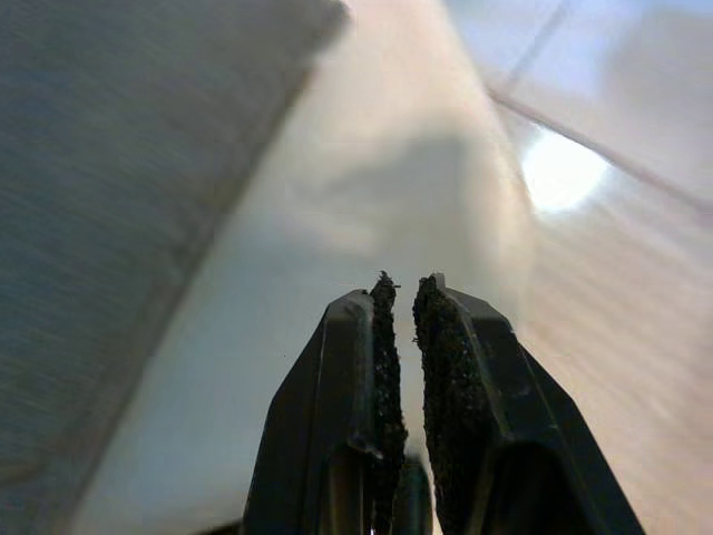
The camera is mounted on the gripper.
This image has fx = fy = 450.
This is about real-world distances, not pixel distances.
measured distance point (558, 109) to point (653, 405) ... 43.6 centimeters
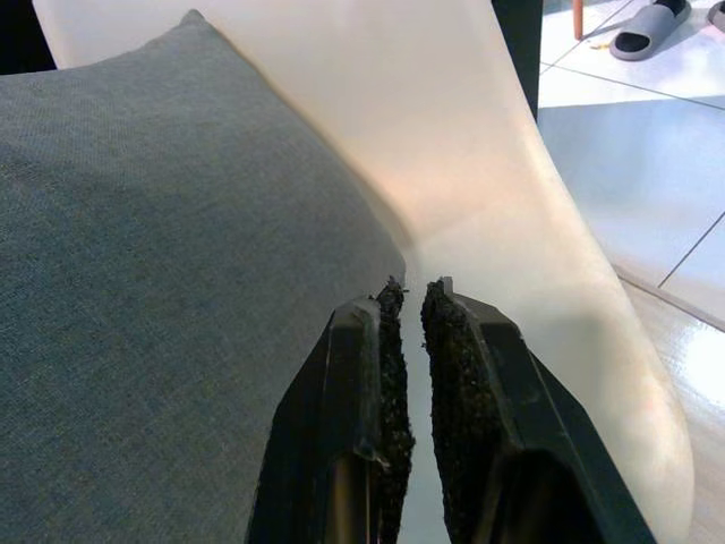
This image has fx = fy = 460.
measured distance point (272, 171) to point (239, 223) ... 5.5 centimeters
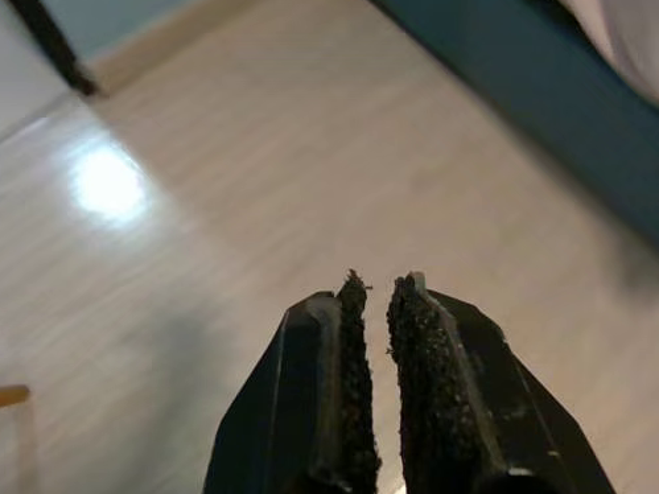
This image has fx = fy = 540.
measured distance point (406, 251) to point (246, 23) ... 46.8 centimeters
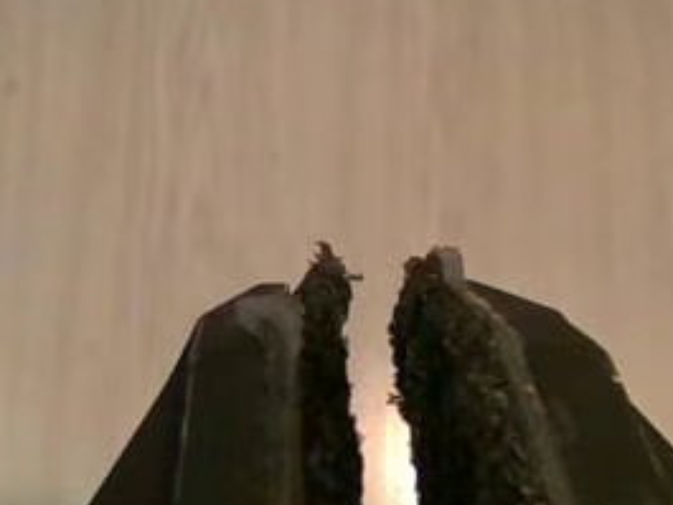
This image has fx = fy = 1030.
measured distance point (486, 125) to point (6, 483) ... 39.1 centimeters
